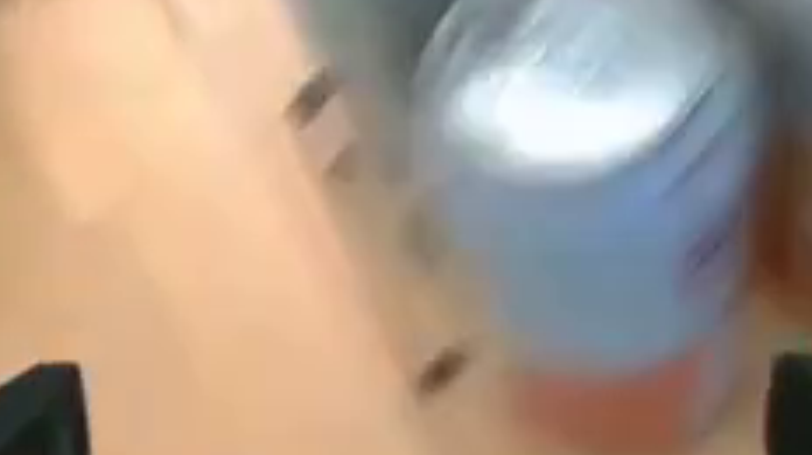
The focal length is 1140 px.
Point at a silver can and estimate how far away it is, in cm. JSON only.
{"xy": [589, 78], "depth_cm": 20.6}
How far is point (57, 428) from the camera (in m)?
0.091
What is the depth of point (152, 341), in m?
0.541
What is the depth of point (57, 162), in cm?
63.4
